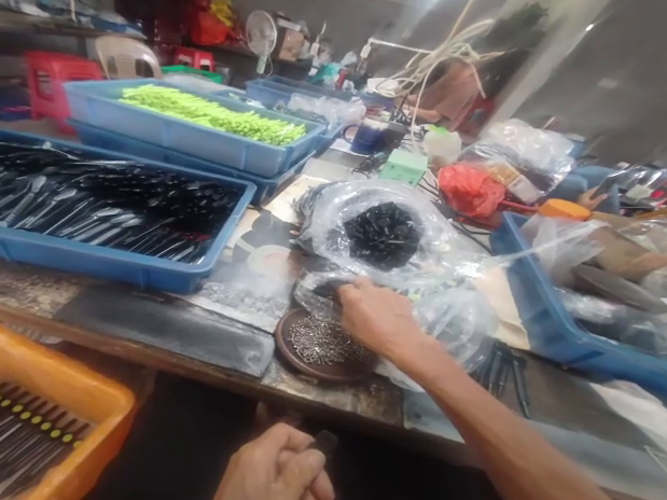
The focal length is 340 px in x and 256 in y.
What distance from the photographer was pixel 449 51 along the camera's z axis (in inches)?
30.10

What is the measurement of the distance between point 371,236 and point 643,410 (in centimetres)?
40.4

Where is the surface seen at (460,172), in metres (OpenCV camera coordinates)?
(0.342, -0.286, 1.014)

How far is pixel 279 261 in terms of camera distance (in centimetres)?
49.8

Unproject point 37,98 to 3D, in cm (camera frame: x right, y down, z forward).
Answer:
(-179.4, -123.2, 180.4)

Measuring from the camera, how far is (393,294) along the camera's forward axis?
0.363 meters

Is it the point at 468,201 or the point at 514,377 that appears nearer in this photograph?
the point at 514,377

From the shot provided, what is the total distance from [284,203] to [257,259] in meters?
0.228

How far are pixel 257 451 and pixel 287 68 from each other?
15.667 feet

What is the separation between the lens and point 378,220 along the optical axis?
0.568m

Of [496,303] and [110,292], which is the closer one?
[110,292]

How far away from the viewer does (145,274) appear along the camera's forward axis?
0.344 m

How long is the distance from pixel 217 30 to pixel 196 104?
404.3 centimetres

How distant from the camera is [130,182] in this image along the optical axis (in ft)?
1.400

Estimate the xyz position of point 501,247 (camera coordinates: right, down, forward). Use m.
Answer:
(0.324, -0.006, 0.735)

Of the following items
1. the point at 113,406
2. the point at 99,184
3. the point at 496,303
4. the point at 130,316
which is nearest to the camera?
the point at 130,316

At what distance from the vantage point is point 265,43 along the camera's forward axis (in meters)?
3.157

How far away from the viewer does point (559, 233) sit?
21.54 inches

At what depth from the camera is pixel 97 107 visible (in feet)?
1.707

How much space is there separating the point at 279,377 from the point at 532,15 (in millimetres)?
6684

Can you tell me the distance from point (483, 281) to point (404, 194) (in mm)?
218

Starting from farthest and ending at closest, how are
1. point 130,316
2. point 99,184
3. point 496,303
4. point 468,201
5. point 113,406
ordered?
point 468,201 → point 496,303 → point 99,184 → point 113,406 → point 130,316
